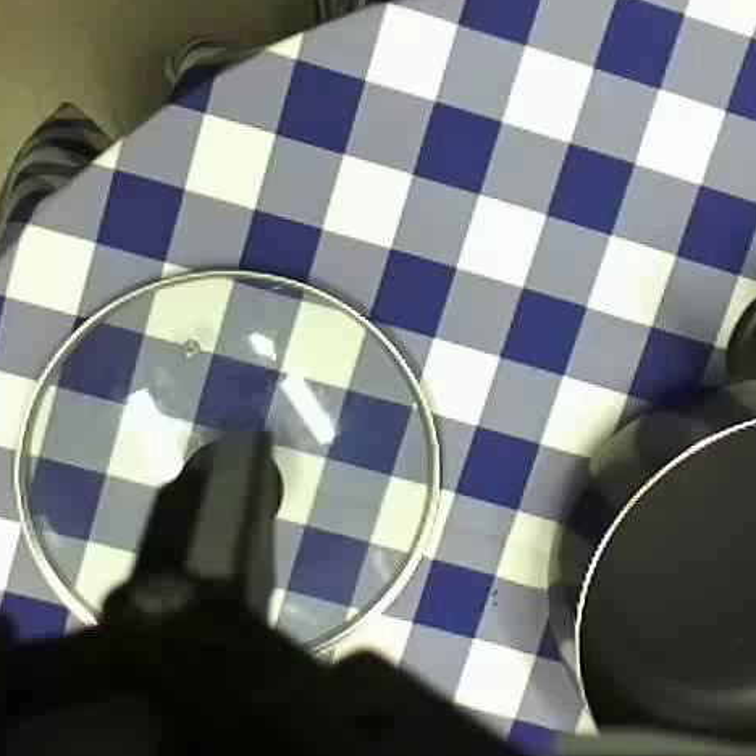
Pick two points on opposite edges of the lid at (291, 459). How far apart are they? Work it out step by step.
Real size ≈ 24.4 cm
Endpoints: (24, 431), (439, 476)
Size in the image = √((439 − 24)² + (476 − 431)²) = 417 px
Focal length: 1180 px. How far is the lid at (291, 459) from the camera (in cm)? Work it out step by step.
Depth = focal length × real size / size in the image = 1180 × 24.4 / 417 = 69.0 cm
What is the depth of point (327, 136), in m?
0.665
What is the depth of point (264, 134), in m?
0.663
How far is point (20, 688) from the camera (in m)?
0.105
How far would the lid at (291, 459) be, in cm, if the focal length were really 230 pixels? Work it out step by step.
Depth = focal length × real size / size in the image = 230 × 24.4 / 417 = 13.5 cm
